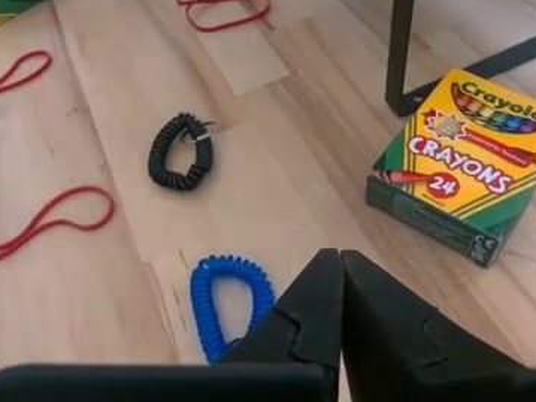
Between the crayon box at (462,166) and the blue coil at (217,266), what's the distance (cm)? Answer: Straight line: 13.4 cm.
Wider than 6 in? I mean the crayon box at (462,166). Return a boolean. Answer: false
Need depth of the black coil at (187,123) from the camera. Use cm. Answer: About 30.6 cm.
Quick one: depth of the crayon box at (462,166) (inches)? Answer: Close to 9.6 in.
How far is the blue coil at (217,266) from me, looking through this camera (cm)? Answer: It's about 24.6 cm away.
